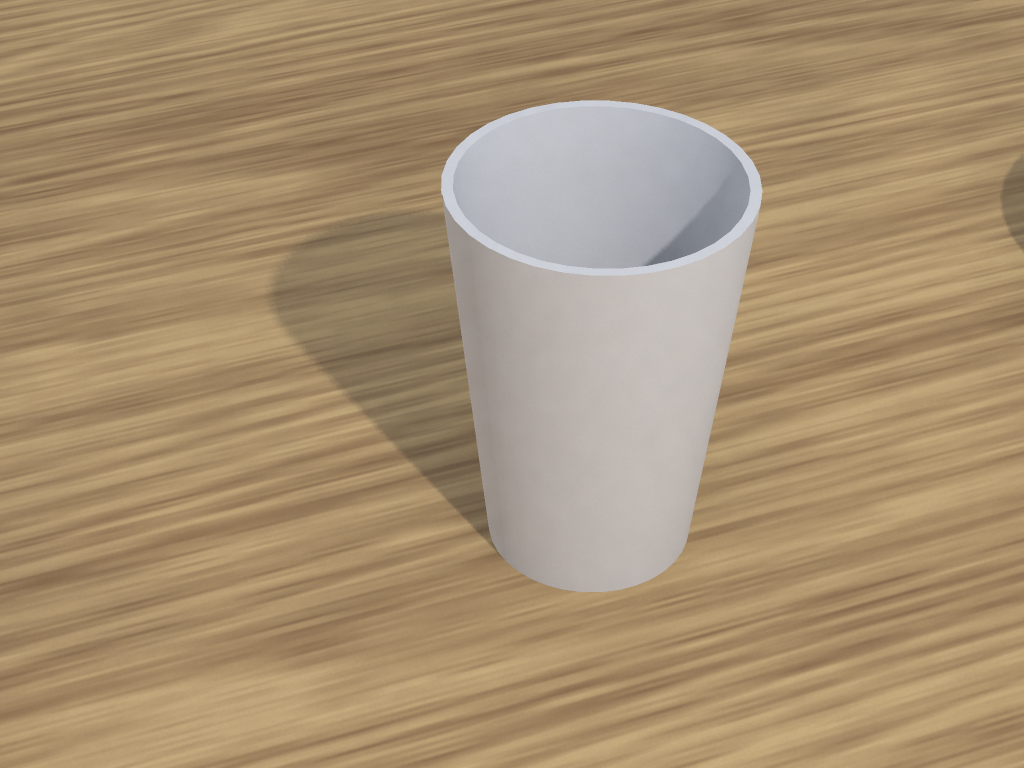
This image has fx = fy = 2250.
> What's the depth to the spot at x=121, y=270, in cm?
approx. 73.5 cm
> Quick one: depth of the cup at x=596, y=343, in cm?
approx. 55.2 cm
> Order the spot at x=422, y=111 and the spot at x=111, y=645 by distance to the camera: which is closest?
the spot at x=111, y=645
